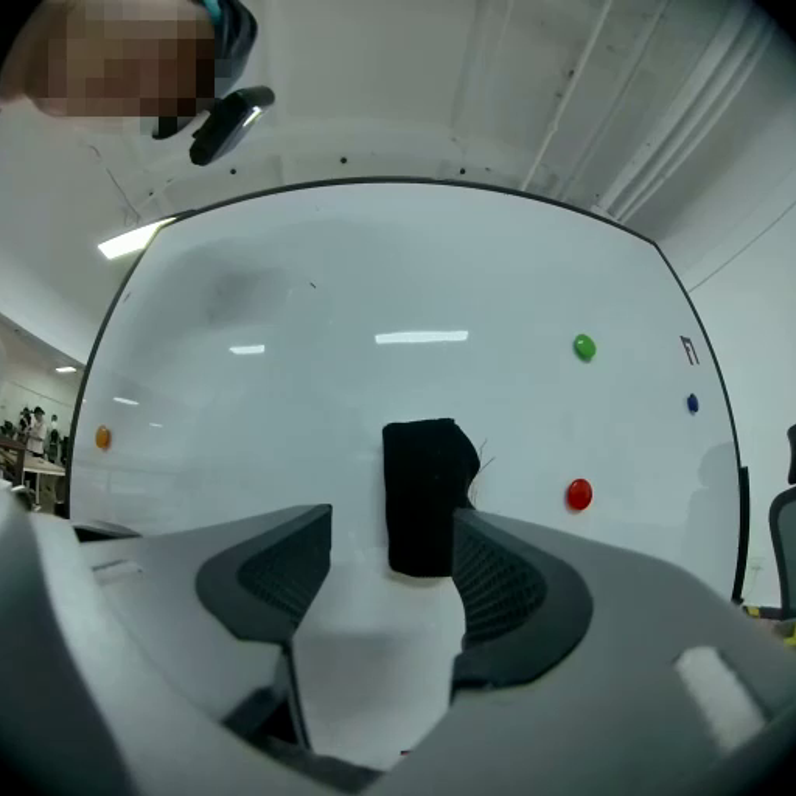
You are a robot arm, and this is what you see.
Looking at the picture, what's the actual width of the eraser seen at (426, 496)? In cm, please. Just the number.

6.2

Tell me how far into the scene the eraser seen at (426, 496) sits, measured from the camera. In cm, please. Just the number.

16.3

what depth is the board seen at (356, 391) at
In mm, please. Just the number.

216

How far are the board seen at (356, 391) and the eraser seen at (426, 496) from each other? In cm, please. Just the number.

11.1

